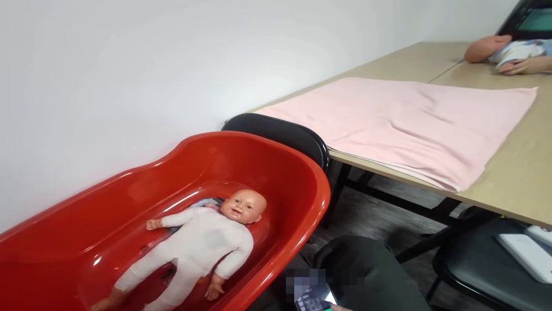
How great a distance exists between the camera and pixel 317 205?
0.40 meters

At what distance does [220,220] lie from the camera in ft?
1.61

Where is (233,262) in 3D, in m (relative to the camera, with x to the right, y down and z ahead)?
(-0.101, 0.337, 0.433)

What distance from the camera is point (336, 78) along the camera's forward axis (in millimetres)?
1043

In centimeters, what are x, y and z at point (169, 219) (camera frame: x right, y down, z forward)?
(-30.5, 24.3, 52.6)

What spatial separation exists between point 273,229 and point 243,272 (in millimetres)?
151

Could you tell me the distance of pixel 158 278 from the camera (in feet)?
1.36

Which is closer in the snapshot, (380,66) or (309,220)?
(309,220)

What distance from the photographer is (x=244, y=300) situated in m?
0.26

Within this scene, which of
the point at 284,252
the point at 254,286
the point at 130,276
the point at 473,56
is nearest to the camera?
the point at 254,286

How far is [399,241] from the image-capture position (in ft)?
3.38

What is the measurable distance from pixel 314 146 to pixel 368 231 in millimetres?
849

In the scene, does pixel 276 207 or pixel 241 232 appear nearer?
pixel 241 232

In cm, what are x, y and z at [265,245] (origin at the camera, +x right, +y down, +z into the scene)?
(-2.7, 30.7, 48.2)

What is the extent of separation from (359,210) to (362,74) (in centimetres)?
88.3

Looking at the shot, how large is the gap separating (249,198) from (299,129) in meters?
0.27

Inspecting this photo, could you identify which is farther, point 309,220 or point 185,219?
point 185,219

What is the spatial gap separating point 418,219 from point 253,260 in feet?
3.55

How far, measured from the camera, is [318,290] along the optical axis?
33.1 cm

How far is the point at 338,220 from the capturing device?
1068 millimetres

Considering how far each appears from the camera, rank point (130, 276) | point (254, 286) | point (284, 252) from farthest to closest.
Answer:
point (130, 276), point (284, 252), point (254, 286)

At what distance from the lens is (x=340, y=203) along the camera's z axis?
3.852 feet

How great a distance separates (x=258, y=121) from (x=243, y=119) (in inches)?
2.31
